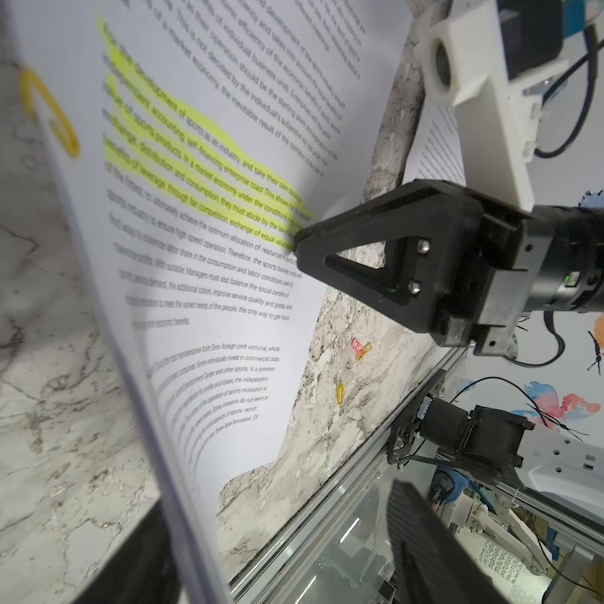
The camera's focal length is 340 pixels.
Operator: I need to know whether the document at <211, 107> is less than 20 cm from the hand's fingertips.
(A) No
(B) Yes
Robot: (B) Yes
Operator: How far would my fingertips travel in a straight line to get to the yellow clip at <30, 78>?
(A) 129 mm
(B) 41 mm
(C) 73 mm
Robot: (A) 129 mm
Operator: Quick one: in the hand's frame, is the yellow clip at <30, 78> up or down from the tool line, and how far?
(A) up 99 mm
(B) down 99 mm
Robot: (A) up 99 mm
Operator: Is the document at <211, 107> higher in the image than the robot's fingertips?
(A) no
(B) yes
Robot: (B) yes
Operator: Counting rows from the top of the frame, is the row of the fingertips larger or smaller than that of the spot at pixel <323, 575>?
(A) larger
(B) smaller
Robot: (B) smaller
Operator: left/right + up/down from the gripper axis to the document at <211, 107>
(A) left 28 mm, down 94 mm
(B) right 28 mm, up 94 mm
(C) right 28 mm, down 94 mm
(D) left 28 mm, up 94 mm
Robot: (D) left 28 mm, up 94 mm
